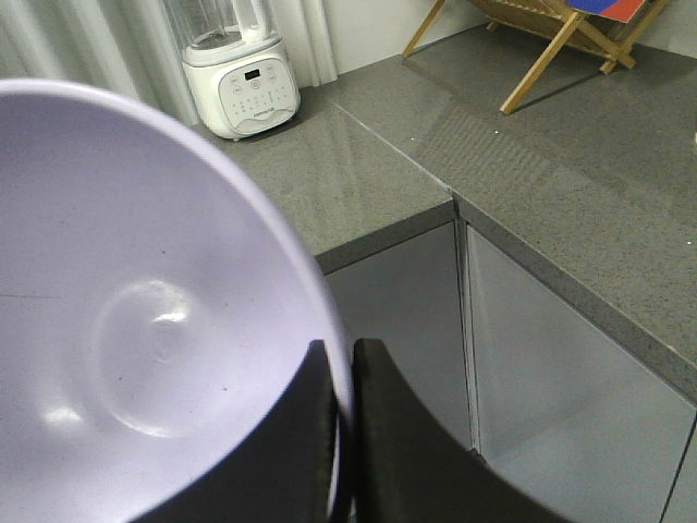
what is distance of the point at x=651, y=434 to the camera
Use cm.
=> 62.3 centimeters
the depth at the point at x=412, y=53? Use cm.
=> 138.0 centimeters
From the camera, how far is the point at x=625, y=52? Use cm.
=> 103.3 centimeters
